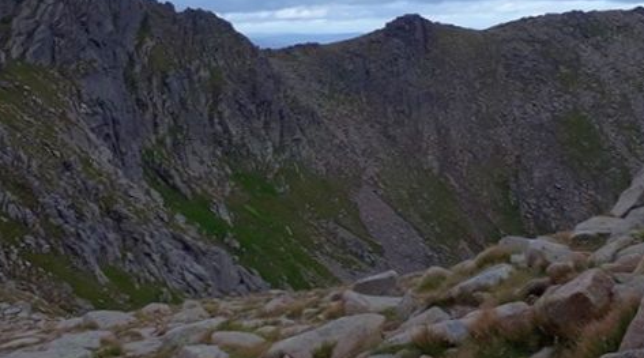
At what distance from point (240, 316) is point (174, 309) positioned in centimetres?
397

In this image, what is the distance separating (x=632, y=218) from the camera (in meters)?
21.1

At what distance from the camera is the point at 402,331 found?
50.6ft

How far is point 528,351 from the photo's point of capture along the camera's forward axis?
12522 millimetres

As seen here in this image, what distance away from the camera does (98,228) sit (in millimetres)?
76684

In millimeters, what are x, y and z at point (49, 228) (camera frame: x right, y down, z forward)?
(-21622, 3892, 70272)

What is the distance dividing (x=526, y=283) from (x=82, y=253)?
61.3m

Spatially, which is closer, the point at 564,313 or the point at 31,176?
the point at 564,313

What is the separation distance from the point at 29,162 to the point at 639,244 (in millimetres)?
64000

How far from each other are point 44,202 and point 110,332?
52759 mm

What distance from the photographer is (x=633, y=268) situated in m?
14.3

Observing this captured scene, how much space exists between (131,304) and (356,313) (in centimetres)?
5700

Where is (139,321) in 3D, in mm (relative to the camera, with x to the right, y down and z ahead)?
(-4763, 3718, 23305)

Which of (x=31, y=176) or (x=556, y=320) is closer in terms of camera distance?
(x=556, y=320)

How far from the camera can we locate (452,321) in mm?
14242

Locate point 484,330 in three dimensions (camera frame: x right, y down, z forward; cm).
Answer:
(234, 219, 1329)

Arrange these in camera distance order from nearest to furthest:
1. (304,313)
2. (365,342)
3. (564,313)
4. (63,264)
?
(564,313) → (365,342) → (304,313) → (63,264)

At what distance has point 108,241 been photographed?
77.3 m

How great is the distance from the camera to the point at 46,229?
70.0 metres

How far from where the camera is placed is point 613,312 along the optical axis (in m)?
11.5

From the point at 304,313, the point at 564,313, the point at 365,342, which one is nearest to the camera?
the point at 564,313

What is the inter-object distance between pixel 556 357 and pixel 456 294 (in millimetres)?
5185

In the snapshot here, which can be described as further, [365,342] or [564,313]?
[365,342]
